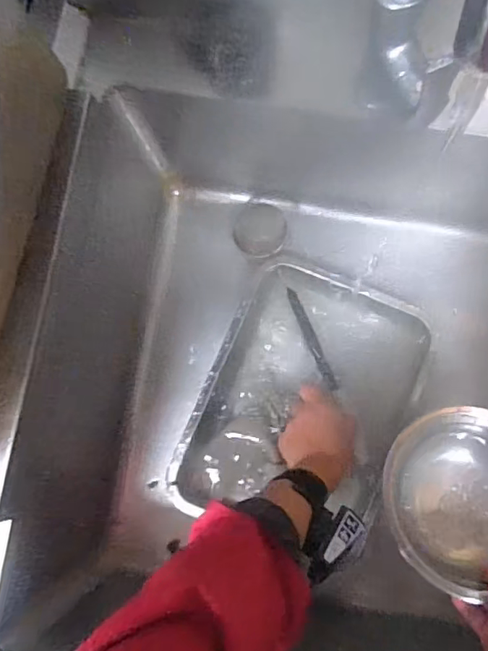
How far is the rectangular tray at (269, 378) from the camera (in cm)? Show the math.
Endpoints: (296, 262), (197, 515)
Real size ≈ 35.1 cm
Apparent size = √((296 - 197)² + (515 - 262)²) = 272 px
Focal length ≈ 530 px
Depth = focal length · real size / apparent size = 530 · 35.1 / 272 = 68.4 cm
